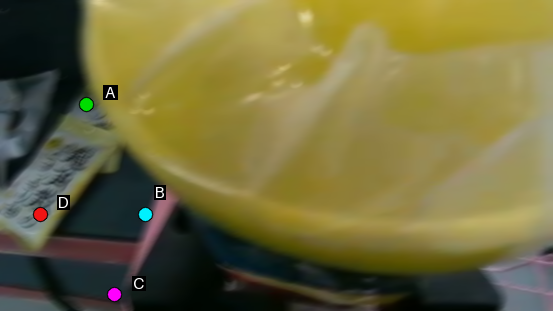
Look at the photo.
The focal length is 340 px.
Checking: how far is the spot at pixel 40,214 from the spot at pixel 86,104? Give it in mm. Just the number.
193

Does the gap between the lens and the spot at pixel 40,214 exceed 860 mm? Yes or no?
No

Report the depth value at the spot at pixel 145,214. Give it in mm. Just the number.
446

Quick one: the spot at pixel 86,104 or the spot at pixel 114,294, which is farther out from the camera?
spot at pixel 114,294

